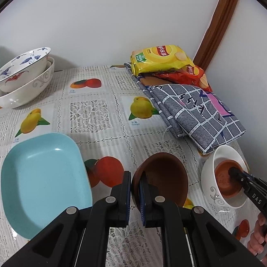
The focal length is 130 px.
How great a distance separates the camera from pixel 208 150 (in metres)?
0.230

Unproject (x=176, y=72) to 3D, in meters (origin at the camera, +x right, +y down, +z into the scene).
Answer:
(0.132, -0.193, 0.348)

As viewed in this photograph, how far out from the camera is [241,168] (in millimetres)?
169

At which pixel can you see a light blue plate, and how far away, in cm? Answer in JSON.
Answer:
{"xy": [43, 183], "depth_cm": 13.8}

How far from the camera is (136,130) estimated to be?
0.796 feet

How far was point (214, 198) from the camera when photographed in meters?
0.146

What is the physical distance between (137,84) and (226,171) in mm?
309

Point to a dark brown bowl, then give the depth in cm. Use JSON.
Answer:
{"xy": [164, 177], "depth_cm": 13.3}

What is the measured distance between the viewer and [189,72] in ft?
1.155

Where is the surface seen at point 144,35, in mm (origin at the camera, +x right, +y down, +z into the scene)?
(37, -349, 349)

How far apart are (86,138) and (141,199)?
0.162 m

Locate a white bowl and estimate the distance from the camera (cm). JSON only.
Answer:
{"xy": [210, 185], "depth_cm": 15.7}

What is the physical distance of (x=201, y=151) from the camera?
0.202m

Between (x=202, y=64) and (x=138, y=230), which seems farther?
(x=202, y=64)

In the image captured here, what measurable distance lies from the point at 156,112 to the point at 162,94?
0.047m

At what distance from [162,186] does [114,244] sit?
108 mm

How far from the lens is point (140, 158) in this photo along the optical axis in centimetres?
20.8

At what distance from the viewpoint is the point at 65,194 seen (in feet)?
0.453

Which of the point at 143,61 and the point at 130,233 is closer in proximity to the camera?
the point at 130,233

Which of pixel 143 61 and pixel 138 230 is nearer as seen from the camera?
pixel 138 230

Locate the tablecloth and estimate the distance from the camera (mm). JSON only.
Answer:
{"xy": [88, 111], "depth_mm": 243}
